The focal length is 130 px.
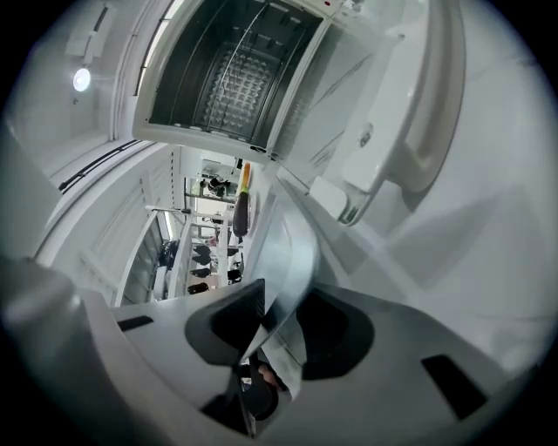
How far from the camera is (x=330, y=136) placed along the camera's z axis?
4.97 inches

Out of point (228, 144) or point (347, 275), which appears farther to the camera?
point (228, 144)

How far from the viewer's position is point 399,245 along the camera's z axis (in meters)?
0.06

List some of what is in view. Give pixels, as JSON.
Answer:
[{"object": "wire rack", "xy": [231, 83]}]

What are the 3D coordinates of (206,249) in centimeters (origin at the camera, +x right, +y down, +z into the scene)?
(-110.8, 45.1, 176.0)

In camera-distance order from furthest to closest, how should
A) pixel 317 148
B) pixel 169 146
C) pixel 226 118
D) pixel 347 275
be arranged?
pixel 169 146 → pixel 226 118 → pixel 317 148 → pixel 347 275

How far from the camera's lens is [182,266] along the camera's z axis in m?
1.11

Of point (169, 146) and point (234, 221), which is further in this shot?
point (169, 146)

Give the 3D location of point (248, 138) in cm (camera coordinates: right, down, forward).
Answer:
(-10.7, -26.5, 38.7)

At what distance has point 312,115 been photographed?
0.524ft

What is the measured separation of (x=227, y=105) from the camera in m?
0.32

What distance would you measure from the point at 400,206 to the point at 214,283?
1947 millimetres

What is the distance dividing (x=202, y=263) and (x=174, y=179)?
12.487 feet

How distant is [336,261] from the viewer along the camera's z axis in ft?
0.34

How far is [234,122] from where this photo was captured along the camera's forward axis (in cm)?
35.5

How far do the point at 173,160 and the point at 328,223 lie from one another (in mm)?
5013

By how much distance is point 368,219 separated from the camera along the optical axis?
84 millimetres

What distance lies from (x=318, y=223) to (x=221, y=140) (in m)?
0.20
